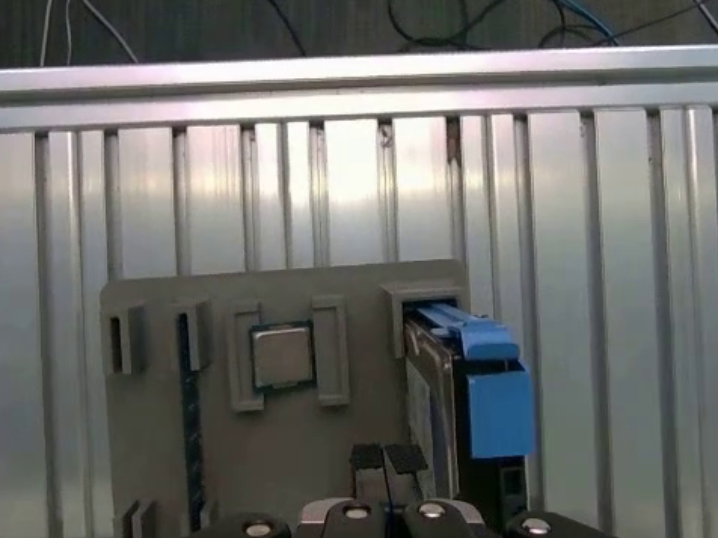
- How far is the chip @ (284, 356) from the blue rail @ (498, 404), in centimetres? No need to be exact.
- Best guess: 16cm.
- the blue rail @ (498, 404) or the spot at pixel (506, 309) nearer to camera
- The blue rail @ (498, 404).
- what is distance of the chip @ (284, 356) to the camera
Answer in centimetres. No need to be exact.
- I'd estimate 33cm.
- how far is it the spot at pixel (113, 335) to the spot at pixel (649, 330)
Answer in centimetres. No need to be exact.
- approx 31cm
